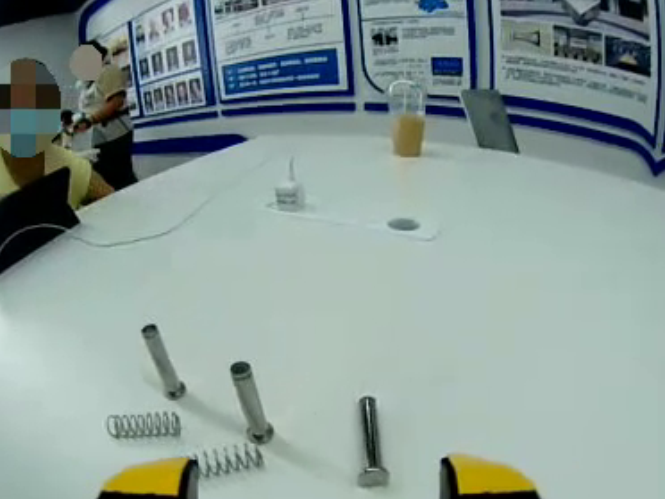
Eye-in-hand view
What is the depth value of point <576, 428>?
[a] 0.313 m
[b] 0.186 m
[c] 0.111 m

b

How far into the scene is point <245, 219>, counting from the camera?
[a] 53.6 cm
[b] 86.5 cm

a

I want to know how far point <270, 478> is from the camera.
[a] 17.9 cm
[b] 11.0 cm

a

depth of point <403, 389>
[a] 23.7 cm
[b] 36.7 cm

a

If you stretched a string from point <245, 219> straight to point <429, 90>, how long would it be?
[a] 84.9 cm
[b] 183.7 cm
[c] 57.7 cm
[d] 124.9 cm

b

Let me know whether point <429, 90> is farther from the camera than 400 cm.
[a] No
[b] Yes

a

